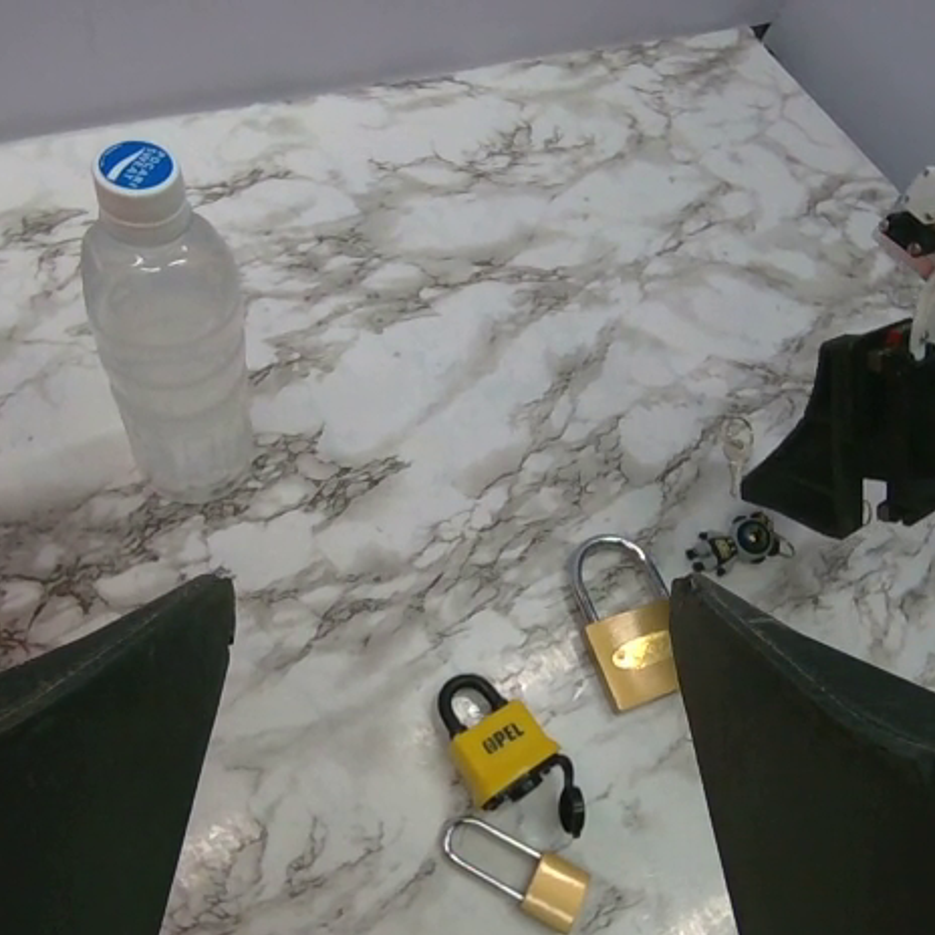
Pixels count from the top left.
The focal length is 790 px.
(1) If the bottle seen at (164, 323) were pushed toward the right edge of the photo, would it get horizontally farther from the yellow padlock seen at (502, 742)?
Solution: No
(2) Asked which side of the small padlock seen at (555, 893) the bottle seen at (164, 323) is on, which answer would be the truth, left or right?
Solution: Left
